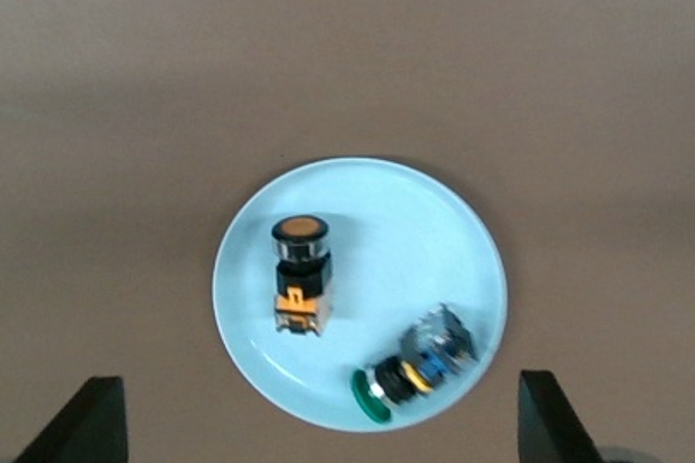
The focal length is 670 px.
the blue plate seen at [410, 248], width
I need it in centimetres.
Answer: 18.9 centimeters.
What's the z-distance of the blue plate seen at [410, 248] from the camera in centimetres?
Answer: 43.1 centimeters.
